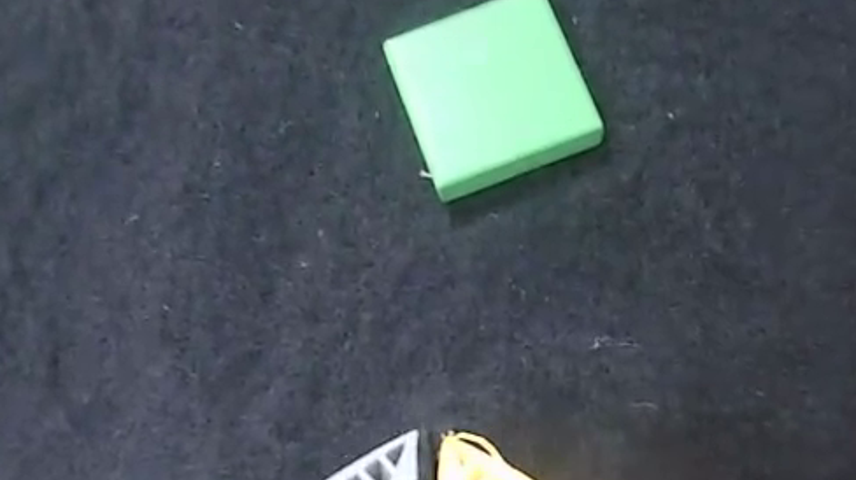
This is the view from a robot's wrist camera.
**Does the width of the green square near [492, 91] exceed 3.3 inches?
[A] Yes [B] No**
[B]

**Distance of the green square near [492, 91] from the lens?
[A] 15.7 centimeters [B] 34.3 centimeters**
[A]

